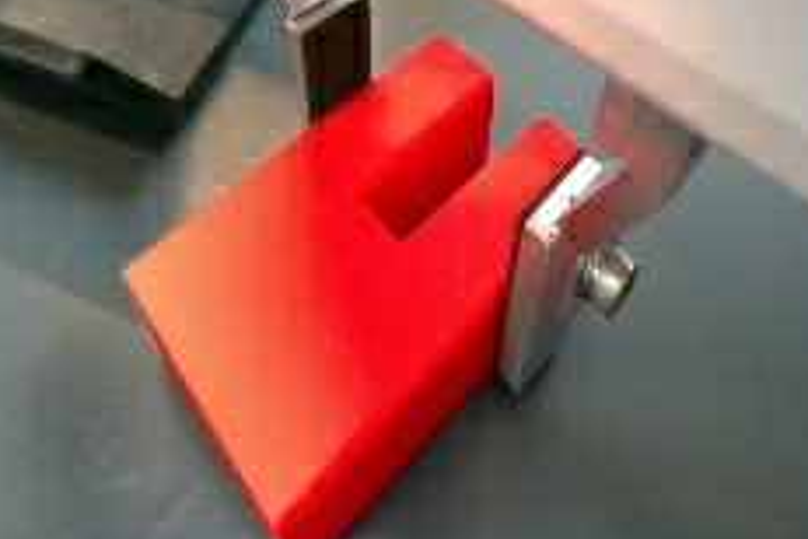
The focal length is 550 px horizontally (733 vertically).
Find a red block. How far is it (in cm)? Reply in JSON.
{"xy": [330, 313], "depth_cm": 12.5}
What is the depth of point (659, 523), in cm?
12.3
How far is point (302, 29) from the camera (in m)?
0.140
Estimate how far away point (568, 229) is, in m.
0.110
